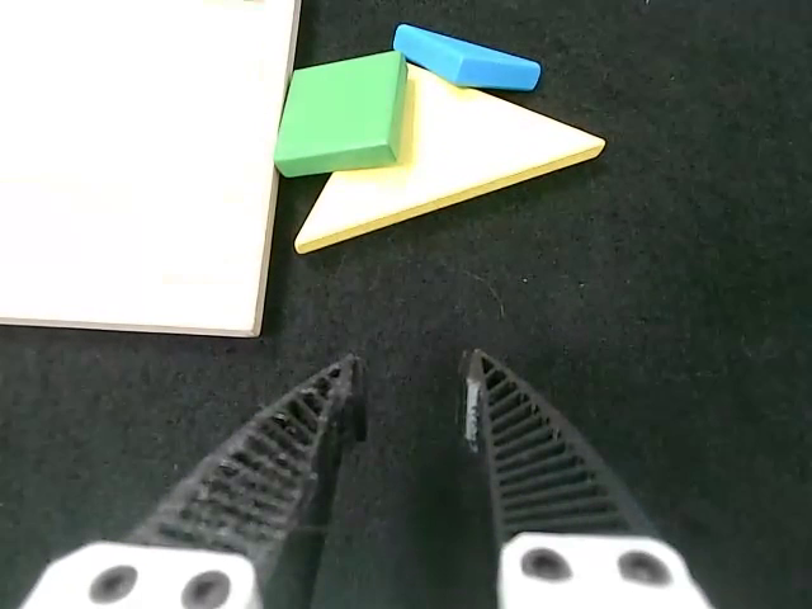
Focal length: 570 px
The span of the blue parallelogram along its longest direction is 5 cm.
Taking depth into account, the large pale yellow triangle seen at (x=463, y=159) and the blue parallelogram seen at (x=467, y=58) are 3 cm apart.
